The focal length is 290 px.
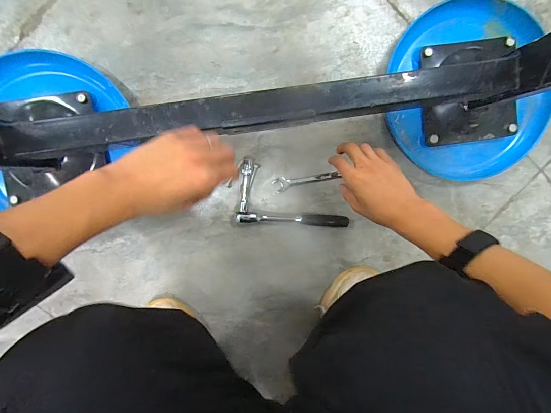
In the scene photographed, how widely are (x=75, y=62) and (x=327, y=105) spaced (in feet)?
1.295

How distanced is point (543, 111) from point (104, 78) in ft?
2.409

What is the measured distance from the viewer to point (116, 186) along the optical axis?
0.847 ft

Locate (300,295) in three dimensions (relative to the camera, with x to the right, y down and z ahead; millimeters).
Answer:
(48, 167, 547)

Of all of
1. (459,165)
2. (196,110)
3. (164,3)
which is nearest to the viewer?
(196,110)

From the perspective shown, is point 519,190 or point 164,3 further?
point 519,190

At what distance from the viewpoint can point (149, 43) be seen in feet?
1.570

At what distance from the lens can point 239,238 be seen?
522mm

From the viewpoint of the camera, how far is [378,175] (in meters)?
0.387

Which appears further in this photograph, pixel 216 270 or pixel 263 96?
pixel 216 270

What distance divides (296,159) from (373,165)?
155 millimetres

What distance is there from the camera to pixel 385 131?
1.675 feet

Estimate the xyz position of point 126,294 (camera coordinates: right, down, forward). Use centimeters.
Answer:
(-26.2, 15.5, 51.5)

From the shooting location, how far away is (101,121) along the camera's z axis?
0.358 metres

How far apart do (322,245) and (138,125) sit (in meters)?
0.353

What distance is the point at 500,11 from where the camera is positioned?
0.479 metres

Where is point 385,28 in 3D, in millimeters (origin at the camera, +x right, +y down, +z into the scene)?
(187, -302, 497)

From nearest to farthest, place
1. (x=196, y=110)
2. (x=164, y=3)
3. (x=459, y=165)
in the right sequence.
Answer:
(x=196, y=110), (x=164, y=3), (x=459, y=165)

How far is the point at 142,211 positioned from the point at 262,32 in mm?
375

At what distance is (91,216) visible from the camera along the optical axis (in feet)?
0.786

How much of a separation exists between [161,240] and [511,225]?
2.109ft

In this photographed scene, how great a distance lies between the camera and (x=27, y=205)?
8.84 inches

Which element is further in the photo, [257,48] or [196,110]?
[257,48]
